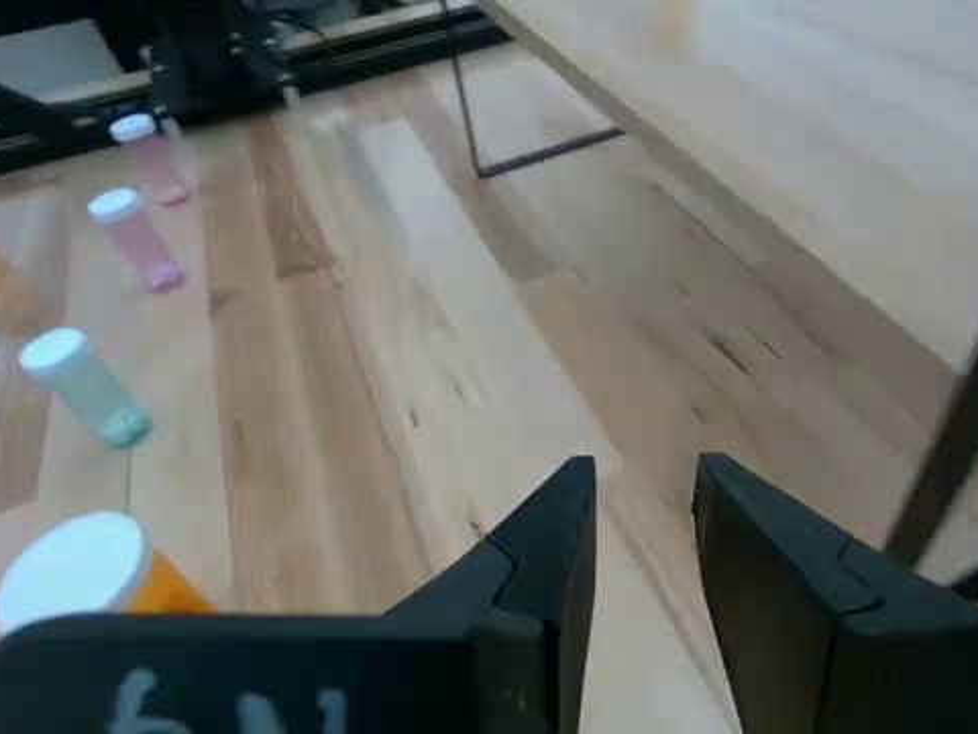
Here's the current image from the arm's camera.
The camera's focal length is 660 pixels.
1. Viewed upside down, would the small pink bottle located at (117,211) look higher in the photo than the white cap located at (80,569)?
no
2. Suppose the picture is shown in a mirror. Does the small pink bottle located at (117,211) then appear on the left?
no
